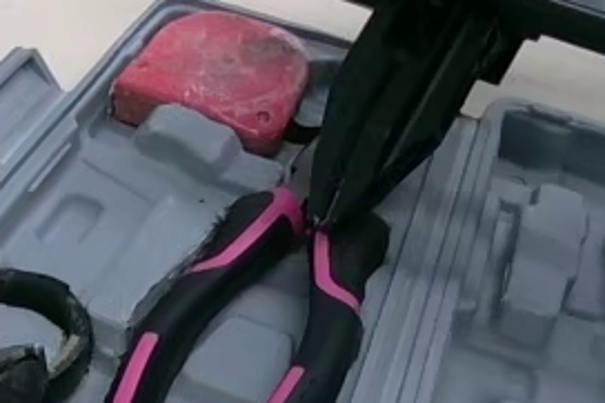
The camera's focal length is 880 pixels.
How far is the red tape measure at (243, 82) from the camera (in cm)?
30.4
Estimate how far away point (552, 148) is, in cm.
30.8
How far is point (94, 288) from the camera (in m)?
0.243
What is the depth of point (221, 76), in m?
0.302
